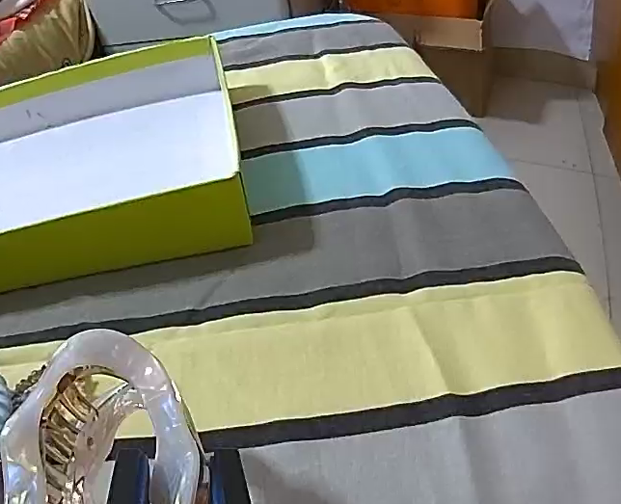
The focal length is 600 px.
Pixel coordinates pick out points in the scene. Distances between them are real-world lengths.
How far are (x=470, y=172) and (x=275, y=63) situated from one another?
16.1 cm

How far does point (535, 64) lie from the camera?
1.358m

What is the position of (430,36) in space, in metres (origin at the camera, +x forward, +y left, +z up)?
(1.123, -0.255, 0.430)

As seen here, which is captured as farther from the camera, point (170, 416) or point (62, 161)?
point (62, 161)

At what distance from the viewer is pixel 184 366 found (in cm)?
19.1

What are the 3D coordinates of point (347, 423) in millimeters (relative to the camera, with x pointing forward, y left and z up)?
(172, -12, -50)

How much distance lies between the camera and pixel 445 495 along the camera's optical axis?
0.152 meters

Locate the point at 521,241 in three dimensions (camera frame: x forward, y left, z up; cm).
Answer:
(22.4, -8.4, 0.6)

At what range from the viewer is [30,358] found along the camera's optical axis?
198 millimetres

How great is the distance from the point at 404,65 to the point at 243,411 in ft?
0.809

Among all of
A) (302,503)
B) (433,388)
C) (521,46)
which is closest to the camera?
(302,503)

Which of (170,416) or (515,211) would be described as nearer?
(170,416)

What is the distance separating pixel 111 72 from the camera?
0.326 metres

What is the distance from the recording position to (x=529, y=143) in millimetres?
1181

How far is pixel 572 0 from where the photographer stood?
1233 millimetres

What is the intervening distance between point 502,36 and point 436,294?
1.335 metres

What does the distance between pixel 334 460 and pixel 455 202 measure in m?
0.125

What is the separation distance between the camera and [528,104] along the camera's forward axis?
4.249 feet

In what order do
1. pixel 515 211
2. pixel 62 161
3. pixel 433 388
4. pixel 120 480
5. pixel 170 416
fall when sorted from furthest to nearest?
pixel 62 161, pixel 515 211, pixel 433 388, pixel 170 416, pixel 120 480

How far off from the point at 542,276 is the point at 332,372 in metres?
0.088

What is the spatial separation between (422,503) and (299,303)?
0.279 ft

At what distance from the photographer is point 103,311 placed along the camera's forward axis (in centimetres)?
21.4

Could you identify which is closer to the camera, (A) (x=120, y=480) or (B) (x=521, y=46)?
(A) (x=120, y=480)
